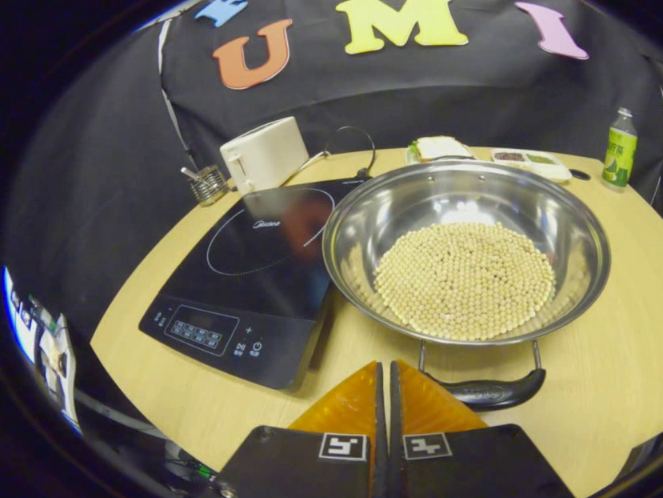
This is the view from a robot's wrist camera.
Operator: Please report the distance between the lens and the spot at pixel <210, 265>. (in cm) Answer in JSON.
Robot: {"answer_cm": 32.2}
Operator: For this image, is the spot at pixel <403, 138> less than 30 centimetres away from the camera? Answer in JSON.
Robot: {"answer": false}
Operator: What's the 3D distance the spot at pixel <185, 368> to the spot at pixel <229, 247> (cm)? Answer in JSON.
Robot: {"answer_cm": 19.4}
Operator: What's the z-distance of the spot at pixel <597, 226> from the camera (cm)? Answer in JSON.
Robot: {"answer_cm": 14.5}
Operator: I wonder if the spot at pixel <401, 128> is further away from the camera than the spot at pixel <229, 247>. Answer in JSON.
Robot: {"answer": true}
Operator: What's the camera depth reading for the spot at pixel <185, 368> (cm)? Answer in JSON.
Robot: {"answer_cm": 25.6}
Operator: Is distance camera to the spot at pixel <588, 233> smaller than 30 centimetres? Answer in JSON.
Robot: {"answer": true}
